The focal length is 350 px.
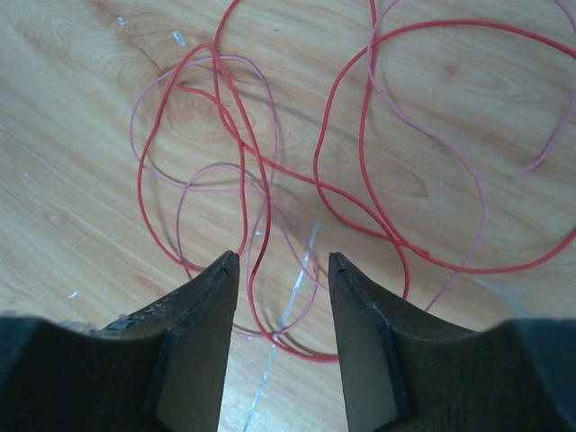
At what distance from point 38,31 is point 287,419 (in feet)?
0.879

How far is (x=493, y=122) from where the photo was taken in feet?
0.476

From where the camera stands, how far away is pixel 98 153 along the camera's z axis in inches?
8.00

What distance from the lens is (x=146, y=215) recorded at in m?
0.194

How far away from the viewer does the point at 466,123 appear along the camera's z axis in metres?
0.148

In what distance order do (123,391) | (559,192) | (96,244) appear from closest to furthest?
(123,391) → (559,192) → (96,244)

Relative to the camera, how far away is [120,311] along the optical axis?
20.1 centimetres

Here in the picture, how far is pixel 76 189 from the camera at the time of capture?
0.683 ft

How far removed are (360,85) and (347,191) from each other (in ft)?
0.161

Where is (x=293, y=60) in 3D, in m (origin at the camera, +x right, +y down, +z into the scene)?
(0.004, -0.074, 0.169)

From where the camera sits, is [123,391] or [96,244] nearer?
[123,391]

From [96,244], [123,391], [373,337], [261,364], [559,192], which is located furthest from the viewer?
[96,244]

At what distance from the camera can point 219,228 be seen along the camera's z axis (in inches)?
7.16

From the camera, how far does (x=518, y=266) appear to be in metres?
0.143

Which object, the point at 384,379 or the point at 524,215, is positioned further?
the point at 524,215

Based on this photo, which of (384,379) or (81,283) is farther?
(81,283)

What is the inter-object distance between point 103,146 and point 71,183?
0.106ft

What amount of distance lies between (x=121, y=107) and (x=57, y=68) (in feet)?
0.182

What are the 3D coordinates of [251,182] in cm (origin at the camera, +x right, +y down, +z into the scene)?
(-1.7, -1.6, 17.6)

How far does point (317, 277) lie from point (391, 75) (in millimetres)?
99

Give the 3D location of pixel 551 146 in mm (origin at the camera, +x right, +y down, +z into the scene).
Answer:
(107, -27, 139)

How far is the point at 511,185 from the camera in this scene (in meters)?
0.144

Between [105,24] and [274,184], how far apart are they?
139 mm
